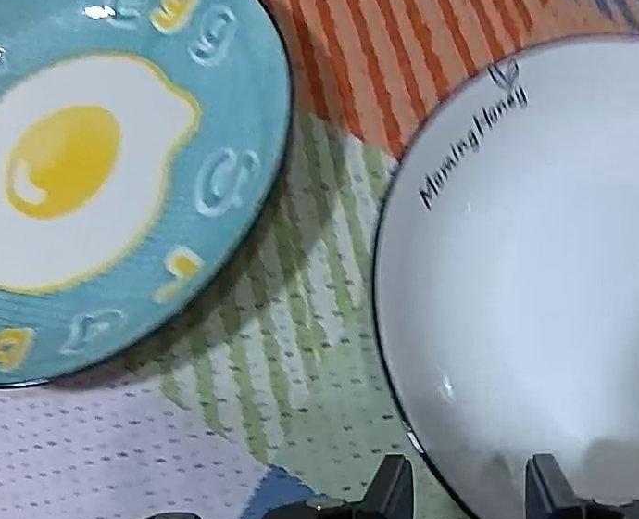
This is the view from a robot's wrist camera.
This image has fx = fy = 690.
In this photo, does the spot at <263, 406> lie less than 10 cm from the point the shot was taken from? no
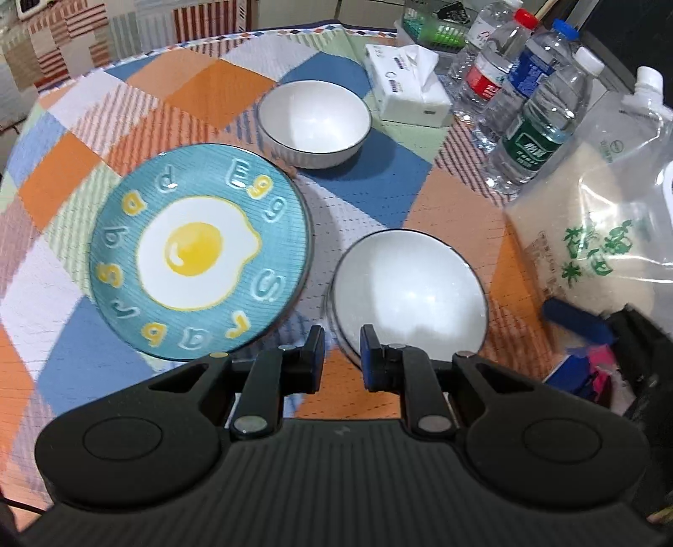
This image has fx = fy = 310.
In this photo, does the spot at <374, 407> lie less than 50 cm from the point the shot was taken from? yes
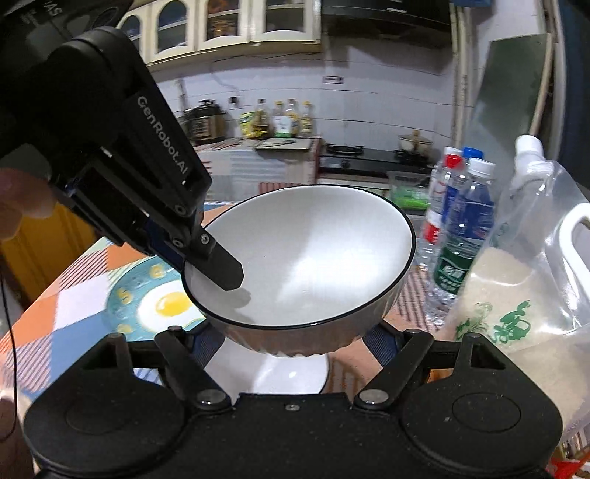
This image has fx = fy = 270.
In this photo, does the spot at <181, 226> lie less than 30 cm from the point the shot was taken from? yes
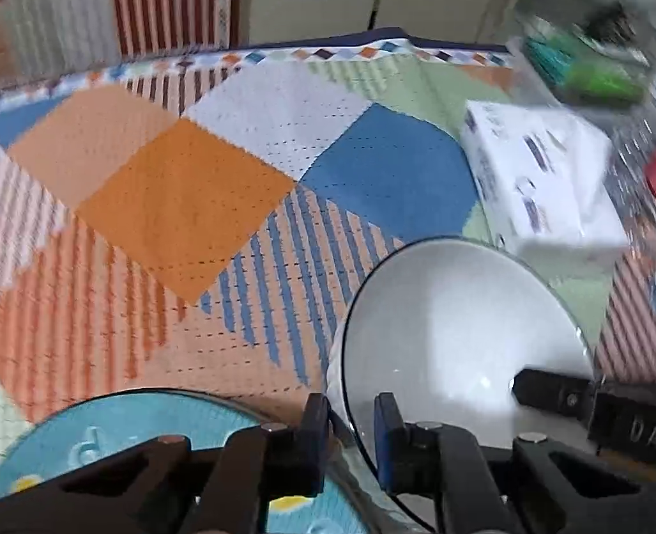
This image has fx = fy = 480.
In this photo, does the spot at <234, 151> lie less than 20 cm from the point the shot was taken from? no
